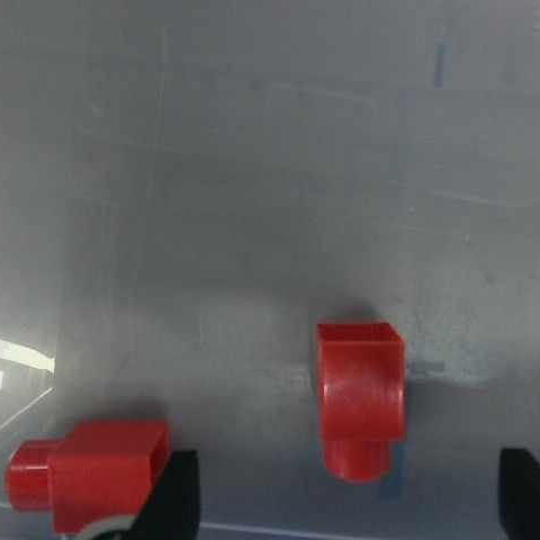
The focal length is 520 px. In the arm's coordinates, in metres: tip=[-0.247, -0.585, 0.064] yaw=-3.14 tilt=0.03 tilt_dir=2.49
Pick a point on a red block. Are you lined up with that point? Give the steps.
Red block: at (360, 410)
Where the gripper would land: (343, 422)
Offset right in the image ≈ 0.006 m
Offset up in the image ≈ 0.005 m
Image right, in the arm's axes = (cos(yaw), sin(yaw)) = (cos(-3.14), sin(-3.14)) = (-1.000, -0.002)
Image up, in the arm's axes = (-sin(yaw), cos(yaw)) = (0.002, -1.000)
Move = offset right × image right + offset up × image up = 0.006 × (-1.000, -0.002) + 0.005 × (0.002, -1.000) = (-0.006, -0.005) m
Target = tip + move = (-0.247, -0.585) + (-0.006, -0.005) = (-0.253, -0.590) m
Distance to move = √((-0.006)² + (-0.005)²) = 0.008 m
Lined up (within 0.02 m)? 0.008 < 0.02, so yes
